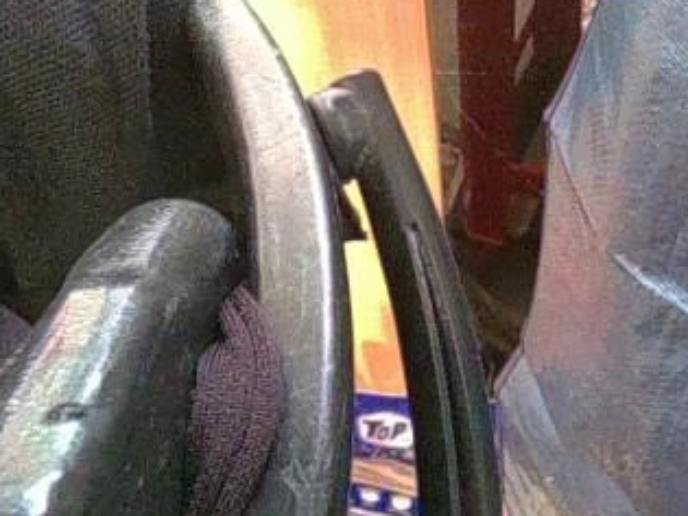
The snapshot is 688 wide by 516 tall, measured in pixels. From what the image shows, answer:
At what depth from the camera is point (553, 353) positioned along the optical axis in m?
0.51

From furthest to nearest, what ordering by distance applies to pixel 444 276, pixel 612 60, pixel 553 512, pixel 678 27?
pixel 553 512
pixel 612 60
pixel 678 27
pixel 444 276

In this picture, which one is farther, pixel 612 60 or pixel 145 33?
pixel 612 60

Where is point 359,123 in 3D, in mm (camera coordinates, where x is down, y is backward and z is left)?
(-19, -122, -2)

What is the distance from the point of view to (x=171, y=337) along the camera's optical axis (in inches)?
2.97

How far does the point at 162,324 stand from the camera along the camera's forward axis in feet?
0.24

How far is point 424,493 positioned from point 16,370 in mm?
51

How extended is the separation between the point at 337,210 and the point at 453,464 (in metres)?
0.03

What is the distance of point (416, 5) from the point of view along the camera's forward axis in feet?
1.65

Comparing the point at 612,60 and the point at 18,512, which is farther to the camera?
the point at 612,60

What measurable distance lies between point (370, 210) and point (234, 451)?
0.05 meters

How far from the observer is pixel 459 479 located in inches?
4.01

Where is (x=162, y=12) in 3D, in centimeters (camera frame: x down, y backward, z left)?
(-3.7, -13.4, 2.7)

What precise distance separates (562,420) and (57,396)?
0.49 meters

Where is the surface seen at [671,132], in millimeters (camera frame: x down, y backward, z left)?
(-46, -319, -122)

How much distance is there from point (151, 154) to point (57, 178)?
0.048 ft

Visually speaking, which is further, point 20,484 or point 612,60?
point 612,60

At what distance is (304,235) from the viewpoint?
4.07 inches

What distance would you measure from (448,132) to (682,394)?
0.26 metres

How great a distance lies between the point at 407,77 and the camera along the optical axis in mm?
557

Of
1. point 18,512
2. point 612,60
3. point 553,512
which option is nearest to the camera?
point 18,512

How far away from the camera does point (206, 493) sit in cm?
7.9

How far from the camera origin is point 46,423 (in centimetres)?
6.4
